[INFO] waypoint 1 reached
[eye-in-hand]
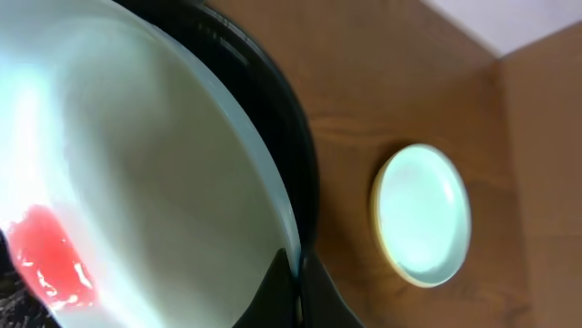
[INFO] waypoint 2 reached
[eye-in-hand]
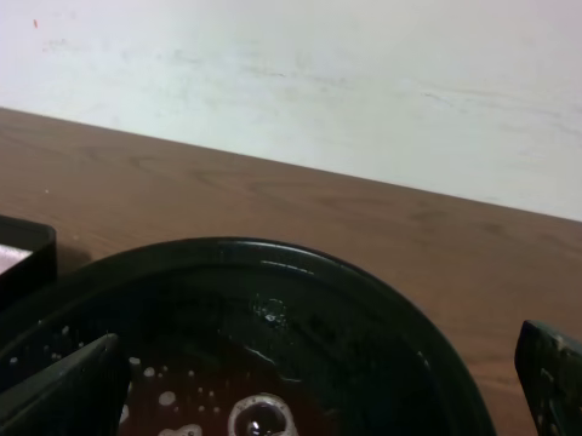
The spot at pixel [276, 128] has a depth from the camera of 61.1 centimeters.
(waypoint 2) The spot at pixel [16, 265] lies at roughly 31.9 centimeters from the camera.
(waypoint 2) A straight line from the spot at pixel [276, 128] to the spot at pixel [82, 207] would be 28.9 centimeters long.
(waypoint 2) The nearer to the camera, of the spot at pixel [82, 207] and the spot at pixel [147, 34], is the spot at pixel [82, 207].
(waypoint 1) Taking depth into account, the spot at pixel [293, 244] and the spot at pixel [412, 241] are 37.8 centimeters apart.
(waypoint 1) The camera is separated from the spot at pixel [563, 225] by 58.4 centimeters.
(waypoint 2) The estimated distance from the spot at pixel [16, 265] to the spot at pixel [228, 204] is 23.8 centimeters.
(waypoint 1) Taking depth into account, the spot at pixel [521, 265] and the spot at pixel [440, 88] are 39.1 centimeters apart.
